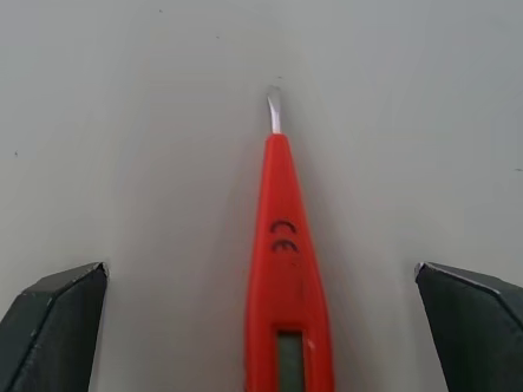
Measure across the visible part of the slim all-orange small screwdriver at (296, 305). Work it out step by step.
Real size ≈ 1.6 cm
Opposite edges: (247, 306), (326, 305)
Size in the image = sqrt((326 - 247)^2 + (306 - 305)^2) = 79 px
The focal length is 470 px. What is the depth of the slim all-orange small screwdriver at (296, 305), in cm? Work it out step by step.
Distance from the camera = focal length * real size / size in the image = 470 * 1.6 / 79 = 9.5 cm
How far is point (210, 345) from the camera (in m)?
0.10
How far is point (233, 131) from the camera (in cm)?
12.4
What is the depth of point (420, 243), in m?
0.12
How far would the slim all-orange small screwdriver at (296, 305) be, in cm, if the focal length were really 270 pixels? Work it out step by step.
Distance from the camera = focal length * real size / size in the image = 270 * 1.6 / 79 = 5.5 cm
